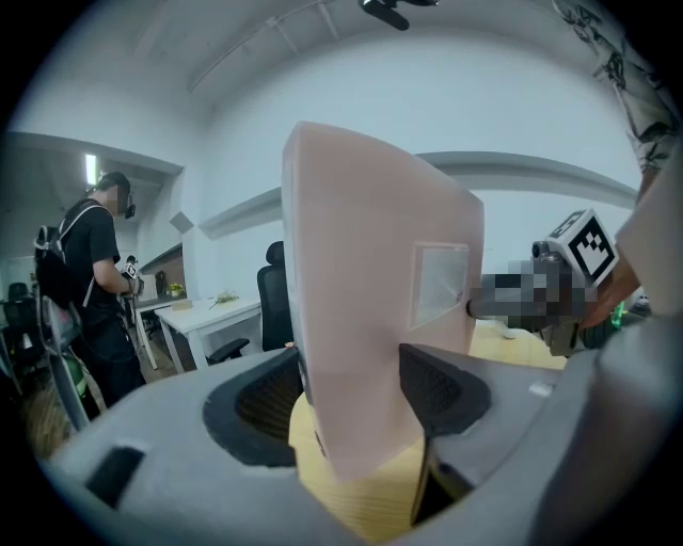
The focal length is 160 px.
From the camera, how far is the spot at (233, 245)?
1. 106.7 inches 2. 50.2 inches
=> 2
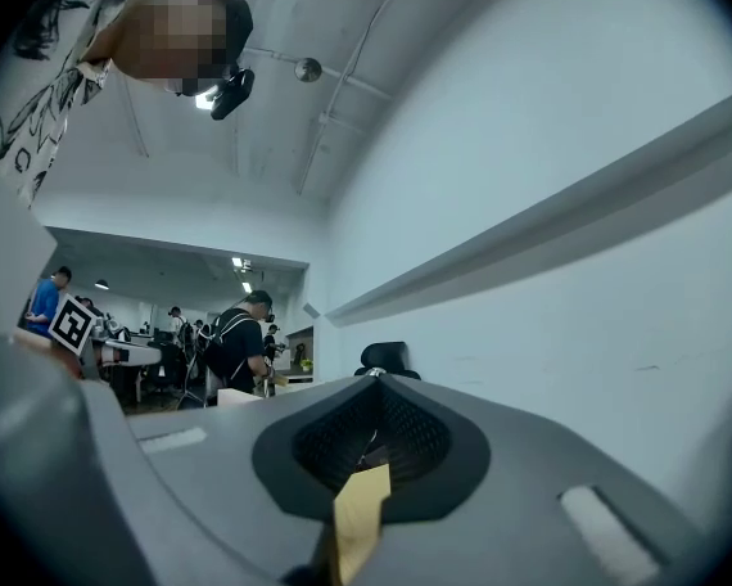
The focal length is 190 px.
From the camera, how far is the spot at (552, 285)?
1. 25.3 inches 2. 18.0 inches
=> 2
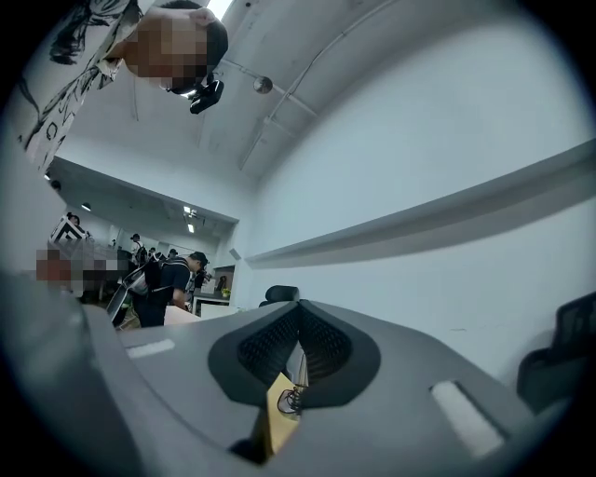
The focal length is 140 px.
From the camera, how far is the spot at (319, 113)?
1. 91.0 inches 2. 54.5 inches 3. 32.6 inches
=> 2
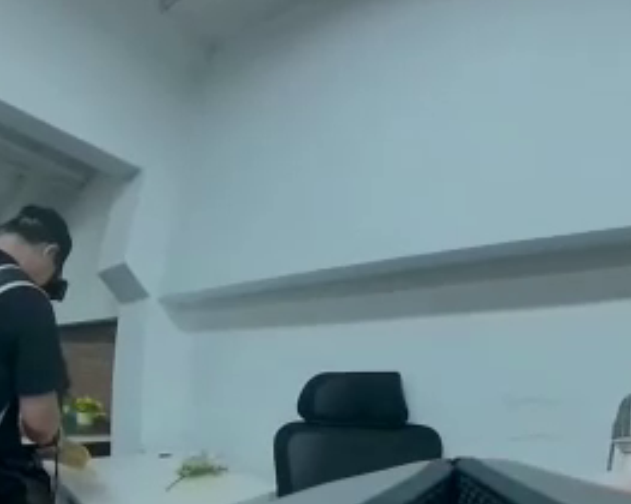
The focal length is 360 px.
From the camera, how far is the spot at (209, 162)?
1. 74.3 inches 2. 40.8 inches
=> 1
